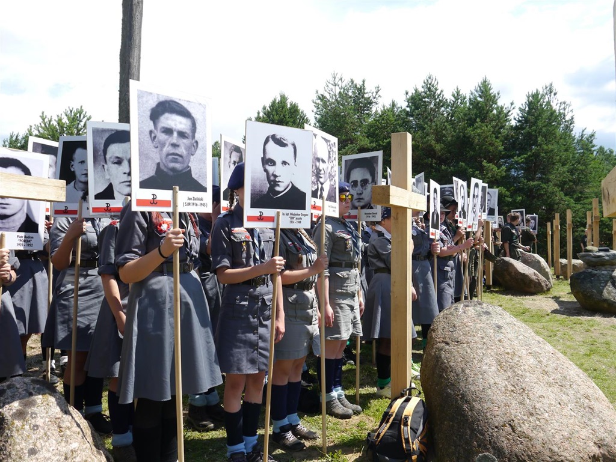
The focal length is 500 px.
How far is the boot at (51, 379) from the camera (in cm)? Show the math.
Edges: (42, 373), (58, 381)
Actual size ≈ 16.2 cm
Size in pixels = √((58 - 42)² + (381 - 373)²) = 18 px
Distance from the camera = focal length × actual size / size in pixels = 500 × 16.2 / 18 = 450.0 cm
